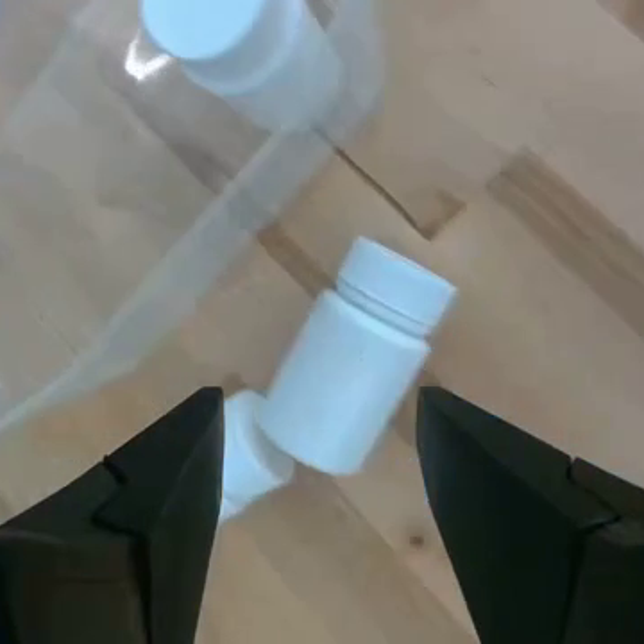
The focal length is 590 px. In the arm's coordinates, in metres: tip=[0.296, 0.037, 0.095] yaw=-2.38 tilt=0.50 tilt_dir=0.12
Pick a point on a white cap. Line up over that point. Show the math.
White cap: at (385, 285)
Where the gripper would land: (410, 364)
Offset right in the picture ~ -0.008 m
Offset up in the picture ~ 0.024 m
Picture right, in the arm's axes = (cos(yaw), sin(yaw)) = (cos(-2.38), sin(-2.38)) = (-0.724, -0.690)
Picture up, in the arm's axes = (-sin(yaw), cos(yaw)) = (0.690, -0.724)
Move = offset right * picture right + offset up * picture up = -0.008 * (-0.724, -0.690) + 0.024 * (0.690, -0.724) = (0.022, -0.012) m
Target = tip + move = (0.296, 0.037) + (0.022, -0.012) = (0.318, 0.025) m
Length of the move = sqrt(0.022**2 + (-0.012)**2) = 0.025 m
Lined up before moving (within 0.02 m)? 0.025 >= 0.02, so no
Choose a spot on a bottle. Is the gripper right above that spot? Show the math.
Bottle: at (251, 47)
Where the gripper would land: (410, 364)
Offset right in the picture ~ -0.035 m
Offset up in the picture ~ 0.085 m
Picture right, in the arm's axes = (cos(yaw), sin(yaw)) = (cos(-2.38), sin(-2.38)) = (-0.724, -0.690)
Picture up, in the arm's axes = (-sin(yaw), cos(yaw)) = (0.690, -0.724)
Move = offset right * picture right + offset up * picture up = -0.035 * (-0.724, -0.690) + 0.085 * (0.690, -0.724) = (0.084, -0.037) m
Target = tip + move = (0.296, 0.037) + (0.084, -0.037) = (0.380, 0.000) m
Length of the move = sqrt(0.084**2 + (-0.037)**2) = 0.092 m
Lined up (within 0.02 m)? 0.092 >= 0.02, so no
